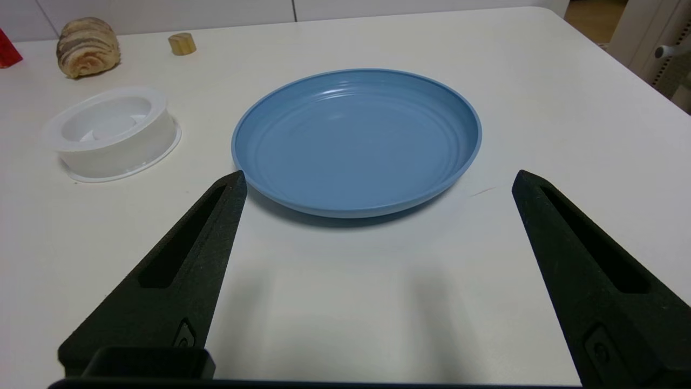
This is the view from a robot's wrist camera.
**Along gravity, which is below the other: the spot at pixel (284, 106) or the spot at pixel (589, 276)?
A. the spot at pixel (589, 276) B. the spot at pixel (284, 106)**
B. the spot at pixel (284, 106)

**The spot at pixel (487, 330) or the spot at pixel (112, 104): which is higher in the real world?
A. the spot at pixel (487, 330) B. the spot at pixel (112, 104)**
B. the spot at pixel (112, 104)

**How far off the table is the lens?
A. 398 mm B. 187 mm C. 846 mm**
B. 187 mm

